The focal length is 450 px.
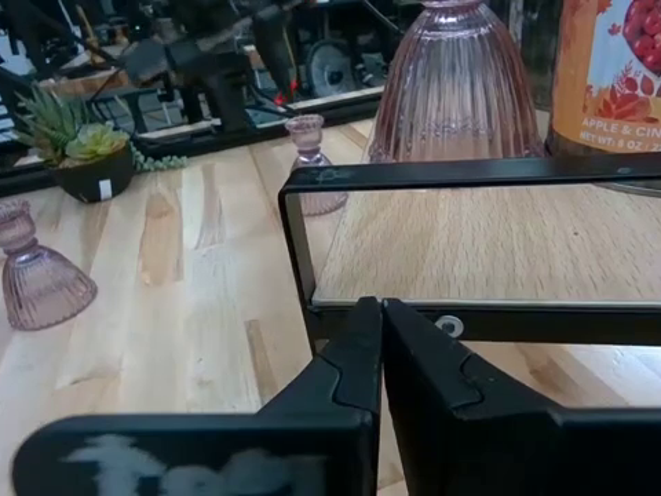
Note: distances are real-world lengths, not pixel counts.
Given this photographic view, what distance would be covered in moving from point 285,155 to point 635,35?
54.7 cm

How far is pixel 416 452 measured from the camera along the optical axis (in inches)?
3.12

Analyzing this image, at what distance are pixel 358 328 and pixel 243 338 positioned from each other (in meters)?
0.253

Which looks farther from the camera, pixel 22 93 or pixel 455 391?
pixel 22 93

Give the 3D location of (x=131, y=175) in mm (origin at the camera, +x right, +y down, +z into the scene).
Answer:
(-263, -96, 597)

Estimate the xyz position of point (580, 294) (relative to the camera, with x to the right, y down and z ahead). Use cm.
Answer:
(6.0, 1.1, 10.4)

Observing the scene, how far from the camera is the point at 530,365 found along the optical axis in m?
0.266

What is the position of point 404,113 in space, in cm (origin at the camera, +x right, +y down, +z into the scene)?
(2.8, -5.1, 16.9)

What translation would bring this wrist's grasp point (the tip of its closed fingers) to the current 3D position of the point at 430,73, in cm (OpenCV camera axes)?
(2.3, -8.2, 5.3)

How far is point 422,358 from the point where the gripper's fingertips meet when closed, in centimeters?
3.3

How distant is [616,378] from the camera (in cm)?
24.9

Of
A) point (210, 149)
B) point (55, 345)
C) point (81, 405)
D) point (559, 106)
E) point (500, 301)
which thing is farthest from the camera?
point (210, 149)

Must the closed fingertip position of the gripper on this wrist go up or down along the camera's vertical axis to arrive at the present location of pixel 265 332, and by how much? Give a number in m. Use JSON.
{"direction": "down", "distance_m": 0.044}

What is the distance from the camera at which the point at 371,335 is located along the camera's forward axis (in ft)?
0.276

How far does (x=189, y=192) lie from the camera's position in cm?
57.3

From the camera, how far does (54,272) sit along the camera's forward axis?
14.77 inches

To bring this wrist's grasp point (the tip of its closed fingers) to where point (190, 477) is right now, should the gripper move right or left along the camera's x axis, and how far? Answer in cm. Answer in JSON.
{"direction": "left", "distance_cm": 2.6}

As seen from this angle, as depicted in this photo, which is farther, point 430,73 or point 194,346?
point 194,346

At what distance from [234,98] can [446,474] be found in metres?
0.665

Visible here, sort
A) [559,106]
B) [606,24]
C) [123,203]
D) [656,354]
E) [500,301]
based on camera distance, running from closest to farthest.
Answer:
[500,301] → [606,24] → [559,106] → [656,354] → [123,203]

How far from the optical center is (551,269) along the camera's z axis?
0.108 m

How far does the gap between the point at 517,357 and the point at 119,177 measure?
1.677 feet

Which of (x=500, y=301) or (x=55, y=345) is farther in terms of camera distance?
(x=55, y=345)

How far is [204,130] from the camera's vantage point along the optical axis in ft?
2.355

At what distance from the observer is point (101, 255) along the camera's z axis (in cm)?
46.0

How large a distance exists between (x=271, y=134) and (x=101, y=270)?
0.362 meters

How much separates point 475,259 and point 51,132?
0.601 meters
